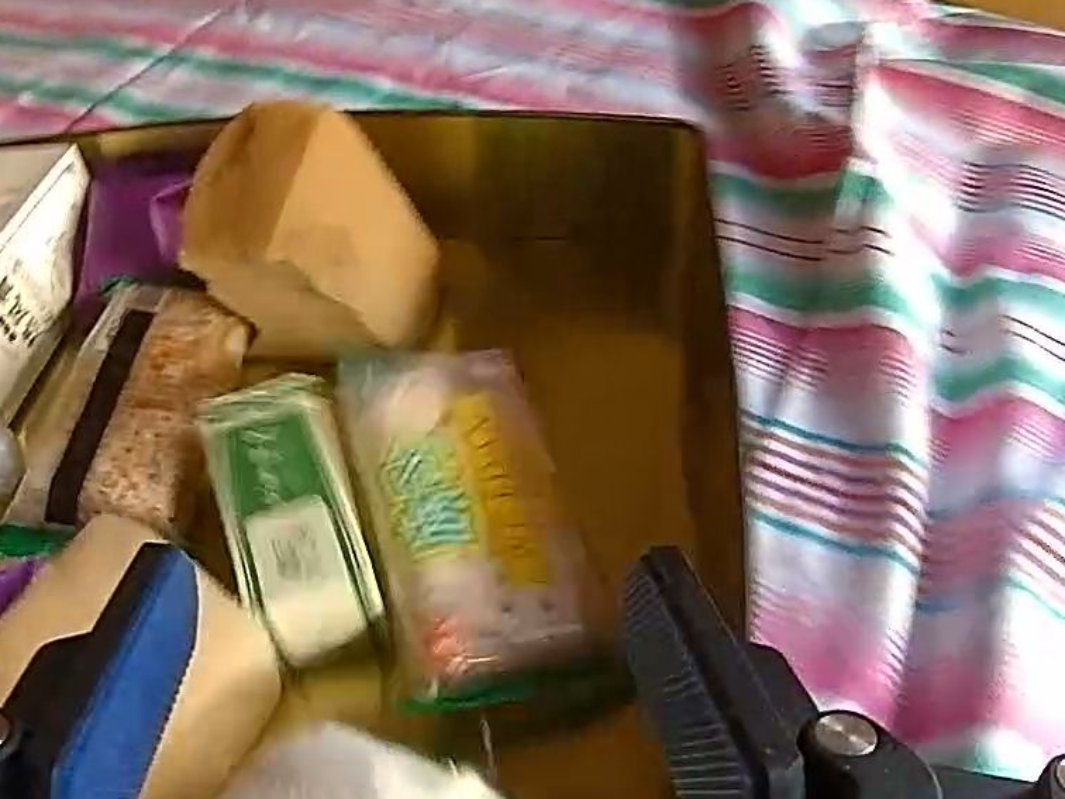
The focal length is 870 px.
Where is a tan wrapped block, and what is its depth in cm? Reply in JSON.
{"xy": [313, 248], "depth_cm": 22.3}
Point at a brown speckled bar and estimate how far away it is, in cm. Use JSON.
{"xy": [158, 429], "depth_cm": 23.4}
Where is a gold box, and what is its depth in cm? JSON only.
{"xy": [595, 248], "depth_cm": 28.1}
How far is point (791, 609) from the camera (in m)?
0.190
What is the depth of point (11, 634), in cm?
16.5
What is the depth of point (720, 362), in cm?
19.7
